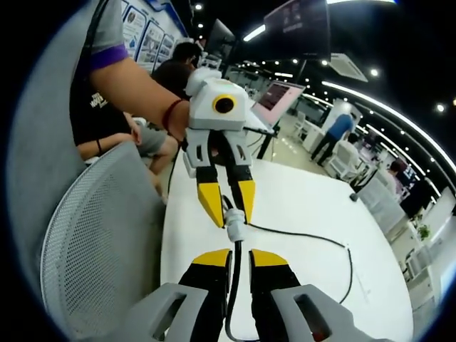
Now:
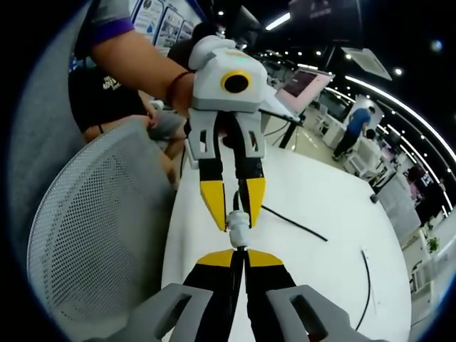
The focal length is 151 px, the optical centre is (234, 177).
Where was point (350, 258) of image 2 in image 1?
[334, 252]
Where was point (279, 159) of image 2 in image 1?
[259, 170]
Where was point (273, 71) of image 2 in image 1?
[251, 81]
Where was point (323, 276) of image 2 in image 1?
[308, 270]
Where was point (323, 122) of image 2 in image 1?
[301, 128]
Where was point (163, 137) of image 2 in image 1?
[147, 154]
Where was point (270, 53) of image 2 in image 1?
[247, 64]
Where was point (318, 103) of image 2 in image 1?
[295, 110]
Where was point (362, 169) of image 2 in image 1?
[342, 170]
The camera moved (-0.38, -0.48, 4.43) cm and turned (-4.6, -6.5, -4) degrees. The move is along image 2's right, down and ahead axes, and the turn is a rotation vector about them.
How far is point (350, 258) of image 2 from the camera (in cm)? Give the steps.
In image 1: (334, 252)
Lens distortion: too large to triangulate
Depth ≈ 30.8 cm
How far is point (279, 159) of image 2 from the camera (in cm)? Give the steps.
In image 1: (259, 170)
Lens distortion: small
With the camera's turn undone = (259, 170) rotated by (4.6, 6.5, 4) degrees = (278, 160)
Disparity in x = 278 − 279 = -1 px, too small to triangulate
Depth ≈ 54.7 cm
